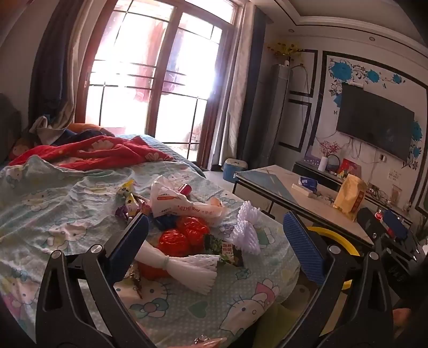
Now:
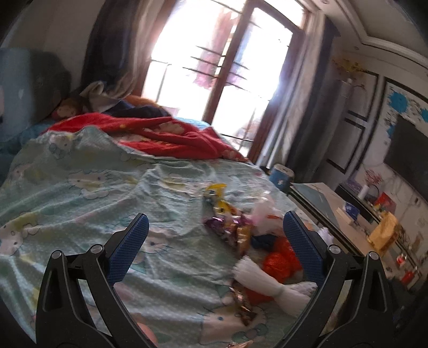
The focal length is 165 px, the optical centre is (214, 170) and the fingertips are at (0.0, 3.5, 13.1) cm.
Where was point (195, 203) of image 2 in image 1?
[110, 200]
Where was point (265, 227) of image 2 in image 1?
[158, 207]
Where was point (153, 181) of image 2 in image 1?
[80, 190]
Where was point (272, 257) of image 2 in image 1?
[166, 233]
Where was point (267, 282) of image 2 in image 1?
[154, 254]
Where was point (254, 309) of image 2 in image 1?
[153, 284]
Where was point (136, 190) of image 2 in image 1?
[66, 198]
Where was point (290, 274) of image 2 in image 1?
[190, 248]
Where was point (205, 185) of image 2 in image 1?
[121, 185]
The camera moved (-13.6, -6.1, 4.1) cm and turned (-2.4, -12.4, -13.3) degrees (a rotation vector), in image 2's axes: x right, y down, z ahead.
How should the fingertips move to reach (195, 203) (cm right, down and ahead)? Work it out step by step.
In image 1: (110, 200)
Lens distortion: too large to triangulate
Depth by eye: about 33.1 cm
Right of the camera = (x - centre x) * depth / focal length = (195 - 214) * 33.1 / 165 = -3.8 cm
Down from the camera = (y - centre y) * depth / focal length = (203 - 170) * 33.1 / 165 = 6.6 cm
Offset = (right, down, depth) - fingertips = (-3.8, 6.6, 33.1) - (0.0, 3.5, 13.1) = (-3.8, 3.1, 20.0) cm
Between the fingers? no
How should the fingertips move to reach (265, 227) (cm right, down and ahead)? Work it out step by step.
In image 1: (158, 207)
Lens distortion: too large to triangulate
Depth by eye: about 27.1 cm
Right of the camera: about 9.0 cm
Down from the camera: about 10.1 cm
Offset = (right, down, depth) - fingertips = (9.0, 10.1, 27.1) - (0.0, 3.5, 13.1) = (9.0, 6.6, 14.0) cm
Between the fingers? no
